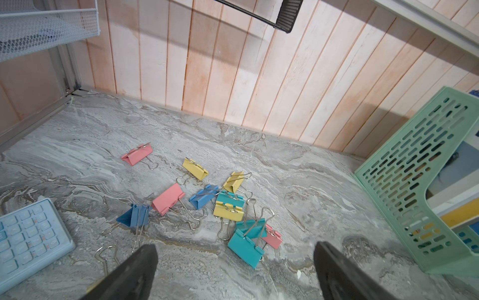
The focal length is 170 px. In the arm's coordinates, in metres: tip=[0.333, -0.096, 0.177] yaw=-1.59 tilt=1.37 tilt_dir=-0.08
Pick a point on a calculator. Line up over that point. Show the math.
Calculator: at (44, 241)
Where the gripper would land: below the picture
Offset right in the picture ≈ -0.182 m
Offset up in the picture ≈ 0.046 m
Picture right, in the arm's axes = (cos(yaw), sin(yaw)) = (cos(-1.59), sin(-1.59)) = (-0.019, -1.000)
Picture up, in the arm's axes = (-sin(yaw), cos(yaw)) = (1.000, -0.019)
Move = offset right × picture right + offset up × picture up = -0.182 × (-0.019, -1.000) + 0.046 × (1.000, -0.019) = (0.049, 0.181) m
Goal = tip + move = (0.333, -0.096) + (0.049, 0.181) = (0.382, 0.085) m
Distance to move = √(0.049² + 0.181²) = 0.188 m
Already lined up (within 0.02 m)? 0.188 ≥ 0.02, so no
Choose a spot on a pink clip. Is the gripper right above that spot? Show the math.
Pink clip: at (173, 194)
Where the gripper would land: below the picture
Offset right in the picture ≈ -0.062 m
Offset up in the picture ≈ 0.135 m
Picture right, in the arm's axes = (cos(yaw), sin(yaw)) = (cos(-1.59), sin(-1.59)) = (-0.019, -1.000)
Picture up, in the arm's axes = (-sin(yaw), cos(yaw)) = (1.000, -0.019)
Move = offset right × picture right + offset up × picture up = -0.062 × (-0.019, -1.000) + 0.135 × (1.000, -0.019) = (0.136, 0.059) m
Goal = tip + move = (0.333, -0.096) + (0.136, 0.059) = (0.469, -0.037) m
Distance to move = √(0.136² + 0.059²) = 0.148 m
Lined up (within 0.02 m)? 0.148 ≥ 0.02, so no
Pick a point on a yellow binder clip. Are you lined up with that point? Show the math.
Yellow binder clip: at (233, 182)
Where the gripper would land: below the picture
Offset right in the picture ≈ 0.041 m
Offset up in the picture ≈ 0.180 m
Picture right, in the arm's axes = (cos(yaw), sin(yaw)) = (cos(-1.59), sin(-1.59)) = (-0.019, -1.000)
Picture up, in the arm's axes = (-sin(yaw), cos(yaw)) = (1.000, -0.019)
Move = offset right × picture right + offset up × picture up = 0.041 × (-0.019, -1.000) + 0.180 × (1.000, -0.019) = (0.179, -0.044) m
Goal = tip + move = (0.333, -0.096) + (0.179, -0.044) = (0.512, -0.140) m
Distance to move = √(0.179² + (-0.044)²) = 0.184 m
Lined up (within 0.02 m)? 0.184 ≥ 0.02, so no
